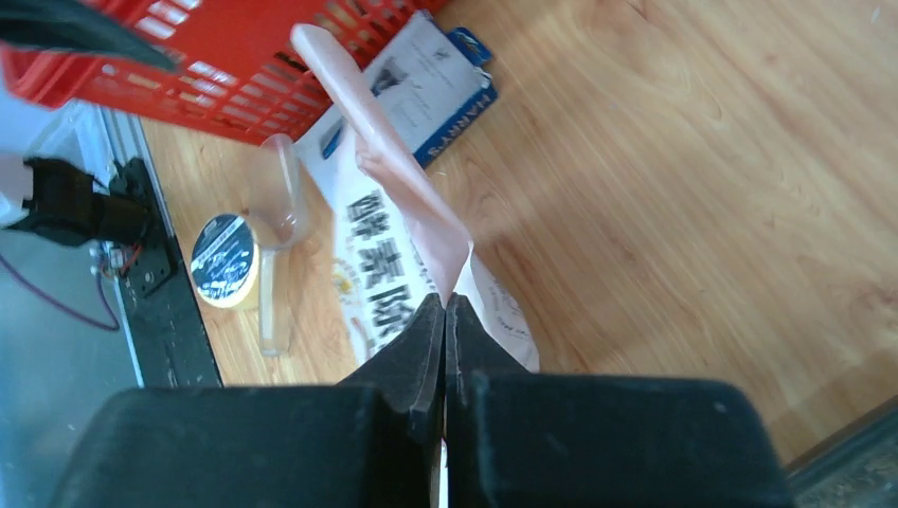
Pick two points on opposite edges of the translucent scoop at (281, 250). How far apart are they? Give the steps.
Real size ≈ 21.9 cm
Opposite edges: (271, 137), (290, 344)
Apparent size = √((290 − 271)² + (344 − 137)²) = 208 px
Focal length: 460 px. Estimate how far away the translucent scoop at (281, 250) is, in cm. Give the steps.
Depth = focal length × real size / apparent size = 460 × 21.9 / 208 = 48.4 cm
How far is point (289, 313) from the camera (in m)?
0.492
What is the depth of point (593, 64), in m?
0.390
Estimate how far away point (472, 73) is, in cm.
40.0
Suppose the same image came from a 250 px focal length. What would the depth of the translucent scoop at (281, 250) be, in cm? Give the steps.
Depth = focal length × real size / apparent size = 250 × 21.9 / 208 = 26.3 cm
